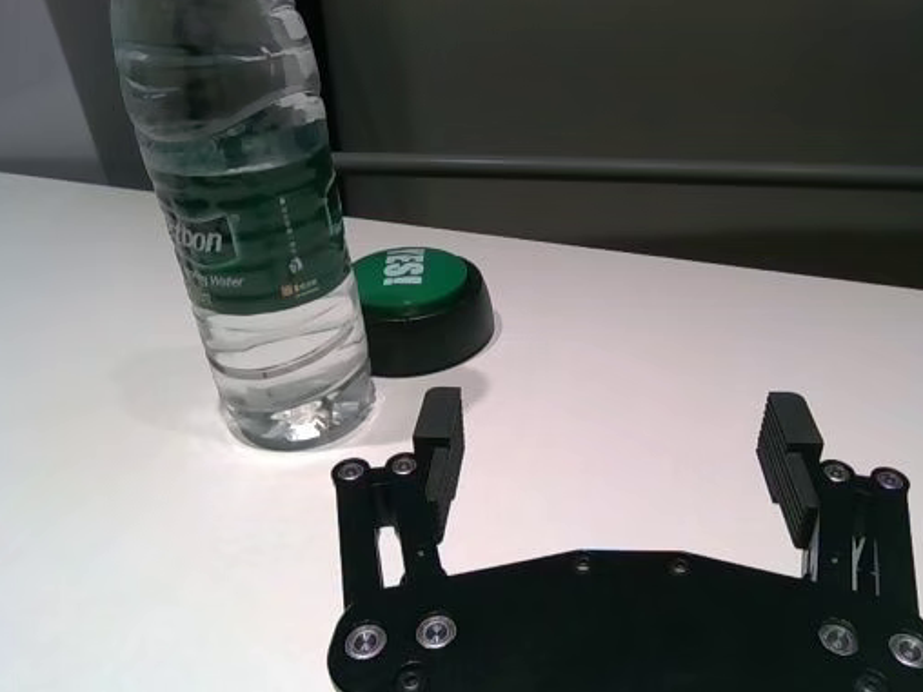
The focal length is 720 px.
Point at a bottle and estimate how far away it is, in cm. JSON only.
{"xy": [211, 46], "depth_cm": 21.9}
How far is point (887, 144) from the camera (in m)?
0.86
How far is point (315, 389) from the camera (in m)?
0.29
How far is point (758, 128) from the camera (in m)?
0.87
